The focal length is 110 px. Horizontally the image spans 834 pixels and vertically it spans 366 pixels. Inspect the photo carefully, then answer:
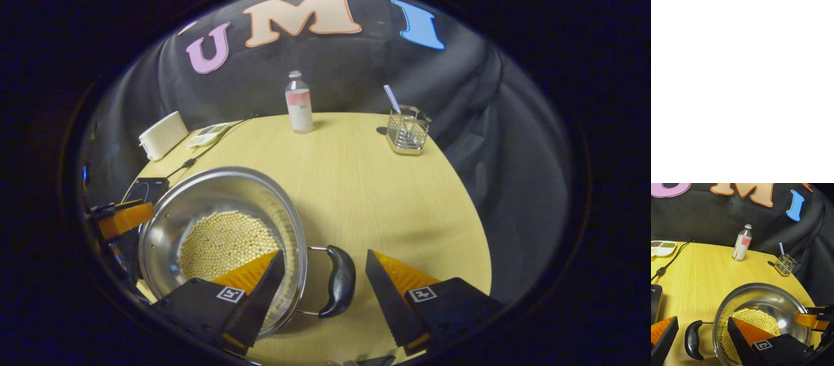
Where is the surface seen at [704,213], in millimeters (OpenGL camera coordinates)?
(-158, 349, -421)

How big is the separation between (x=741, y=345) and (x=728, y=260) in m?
0.391

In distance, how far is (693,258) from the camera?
0.368 meters

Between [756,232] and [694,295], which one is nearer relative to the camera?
[694,295]

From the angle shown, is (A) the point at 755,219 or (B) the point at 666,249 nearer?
(B) the point at 666,249

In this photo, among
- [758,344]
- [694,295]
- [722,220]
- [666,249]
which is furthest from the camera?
[722,220]

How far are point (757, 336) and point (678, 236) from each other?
60.6 centimetres

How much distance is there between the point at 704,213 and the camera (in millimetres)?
419

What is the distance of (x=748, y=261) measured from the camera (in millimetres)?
499

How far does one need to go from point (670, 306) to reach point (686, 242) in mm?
419

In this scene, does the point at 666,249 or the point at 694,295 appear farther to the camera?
the point at 666,249

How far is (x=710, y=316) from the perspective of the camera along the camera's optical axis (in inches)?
8.30

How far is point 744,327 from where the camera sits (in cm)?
12.3

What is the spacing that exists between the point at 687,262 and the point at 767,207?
528 millimetres

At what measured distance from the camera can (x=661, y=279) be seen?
0.229 meters

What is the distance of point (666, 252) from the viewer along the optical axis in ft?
1.055

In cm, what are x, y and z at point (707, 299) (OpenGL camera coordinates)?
(-8.5, -7.1, -24.7)

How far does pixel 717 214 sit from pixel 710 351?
1.946ft

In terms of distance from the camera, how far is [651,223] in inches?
13.81

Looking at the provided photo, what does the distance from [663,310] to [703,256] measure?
29.7cm

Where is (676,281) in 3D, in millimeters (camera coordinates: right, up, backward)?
(-182, -23, -246)

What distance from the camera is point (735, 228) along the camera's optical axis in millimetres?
516

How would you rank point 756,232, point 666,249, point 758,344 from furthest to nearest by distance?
1. point 756,232
2. point 666,249
3. point 758,344
